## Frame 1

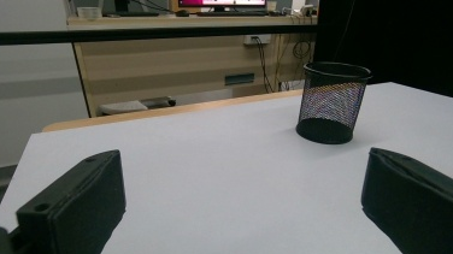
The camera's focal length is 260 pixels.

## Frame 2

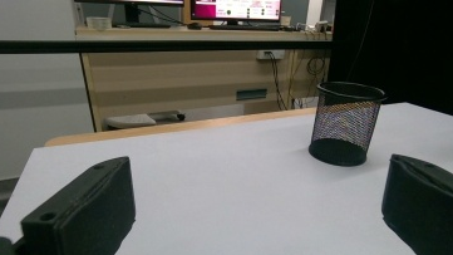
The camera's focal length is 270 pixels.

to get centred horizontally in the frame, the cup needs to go left.
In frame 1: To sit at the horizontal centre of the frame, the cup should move left.
